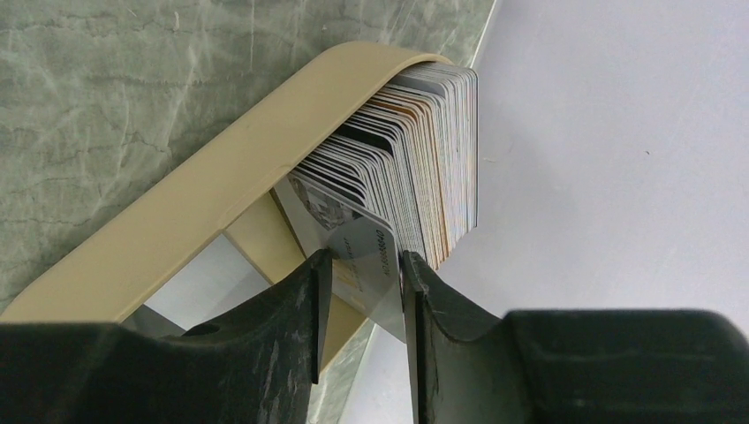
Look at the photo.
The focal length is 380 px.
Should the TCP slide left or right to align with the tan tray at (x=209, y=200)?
left

